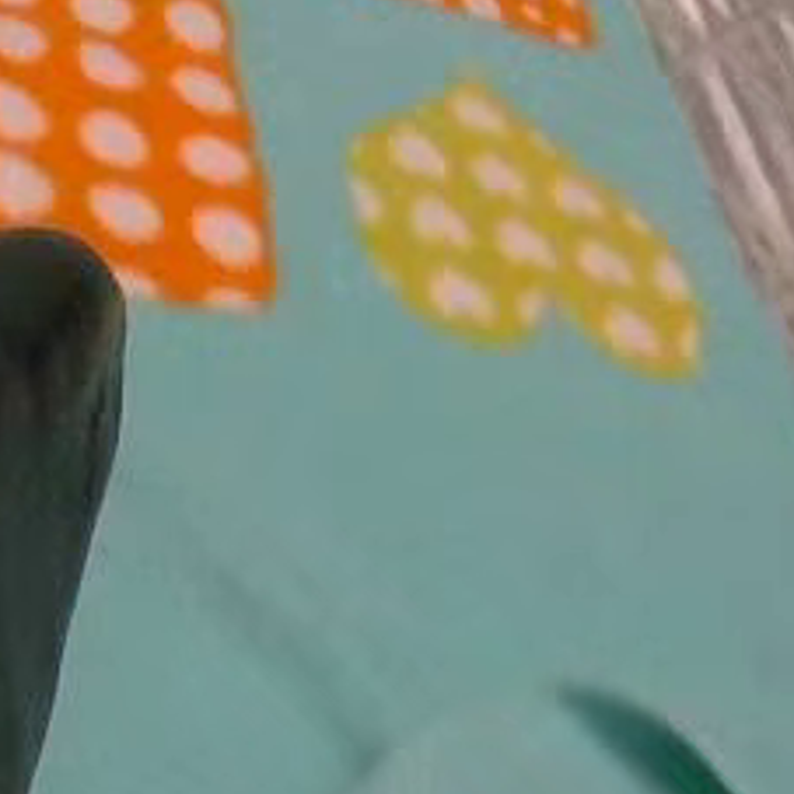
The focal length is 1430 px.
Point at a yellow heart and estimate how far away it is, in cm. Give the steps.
Position in the image: (487, 225)
Endpoints: (367, 131), (672, 377)
Apparent span = √((672 - 367)² + (377 - 131)²) = 392 px
Real span ≈ 12.0 cm
Depth = focal length · real span / apparent span = 1430 · 12.0 / 392 = 43.8 cm
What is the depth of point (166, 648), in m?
0.277
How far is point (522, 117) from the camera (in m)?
0.491
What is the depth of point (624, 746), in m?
0.316
